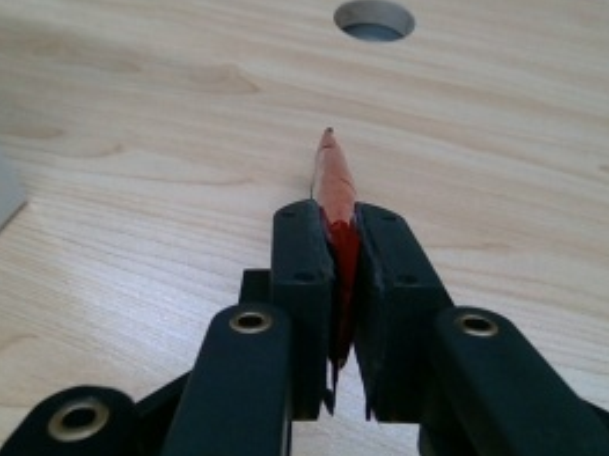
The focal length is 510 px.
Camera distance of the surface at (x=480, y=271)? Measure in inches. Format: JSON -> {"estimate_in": 8.0}
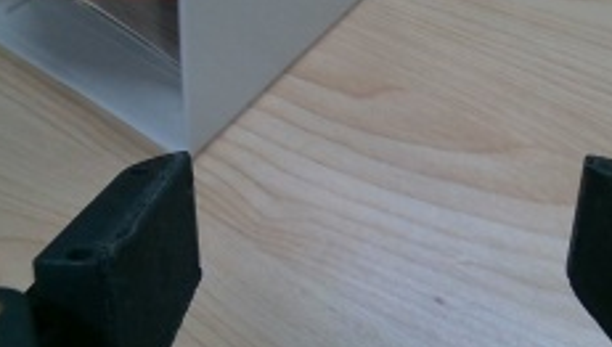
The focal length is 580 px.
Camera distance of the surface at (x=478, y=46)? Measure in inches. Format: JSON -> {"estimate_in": 9.3}
